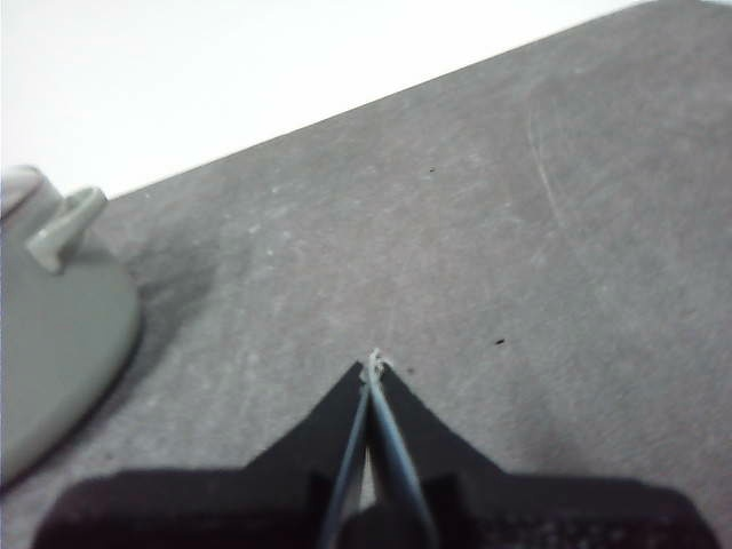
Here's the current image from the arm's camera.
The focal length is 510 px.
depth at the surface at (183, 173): 75 cm
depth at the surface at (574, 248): 33 cm
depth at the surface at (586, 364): 25 cm
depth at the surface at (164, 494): 5 cm
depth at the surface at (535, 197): 39 cm
